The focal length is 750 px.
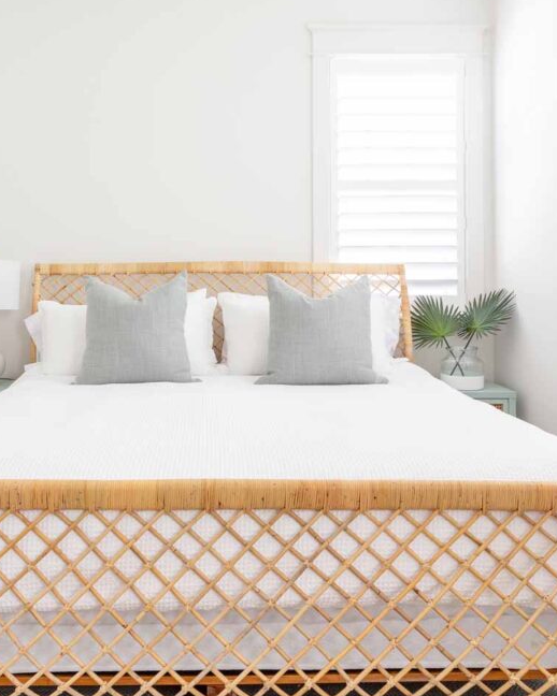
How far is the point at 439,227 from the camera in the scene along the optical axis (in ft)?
12.5

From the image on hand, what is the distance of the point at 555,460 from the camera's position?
5.43ft

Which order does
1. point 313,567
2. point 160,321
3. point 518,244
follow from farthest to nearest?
point 518,244
point 160,321
point 313,567

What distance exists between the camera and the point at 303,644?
150 centimetres

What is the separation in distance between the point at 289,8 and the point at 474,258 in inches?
60.9

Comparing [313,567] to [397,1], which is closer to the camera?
[313,567]

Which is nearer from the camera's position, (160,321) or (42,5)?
(160,321)

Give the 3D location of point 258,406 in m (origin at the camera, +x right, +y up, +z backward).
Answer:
(-0.06, -0.17, -2.22)

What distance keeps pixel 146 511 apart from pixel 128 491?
0.20 feet

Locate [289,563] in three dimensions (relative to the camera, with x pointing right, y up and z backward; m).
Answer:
(0.02, -0.43, -1.48)

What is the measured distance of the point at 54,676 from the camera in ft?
4.93

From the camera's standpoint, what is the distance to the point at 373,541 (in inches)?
59.0

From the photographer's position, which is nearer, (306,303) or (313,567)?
(313,567)

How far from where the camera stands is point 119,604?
4.70 feet

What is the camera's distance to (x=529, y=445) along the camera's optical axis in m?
1.76

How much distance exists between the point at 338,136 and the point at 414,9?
28.7 inches

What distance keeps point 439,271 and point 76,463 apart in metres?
2.61

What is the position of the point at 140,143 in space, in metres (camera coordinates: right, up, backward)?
(-0.69, 1.01, -3.66)

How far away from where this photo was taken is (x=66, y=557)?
4.64ft

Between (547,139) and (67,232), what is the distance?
7.33 feet

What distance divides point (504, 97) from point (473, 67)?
0.26m

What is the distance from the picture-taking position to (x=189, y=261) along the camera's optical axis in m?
3.65

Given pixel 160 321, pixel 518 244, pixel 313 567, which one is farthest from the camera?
pixel 518 244
